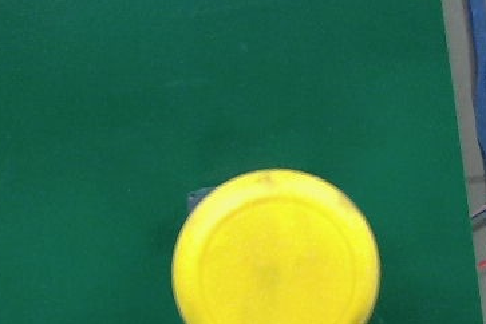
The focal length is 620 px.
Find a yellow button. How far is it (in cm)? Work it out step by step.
Position in the image: (275, 269)
Edge pixels: (172, 272), (379, 272)
Size in the image = 379 - 172 = 207 px
Real size ≈ 5.0 cm
Distance = focal length × real size / size in the image = 620 × 5.0 / 207 = 15.0 cm
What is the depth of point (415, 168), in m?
0.187
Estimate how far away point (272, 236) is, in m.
0.145
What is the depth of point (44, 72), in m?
0.178
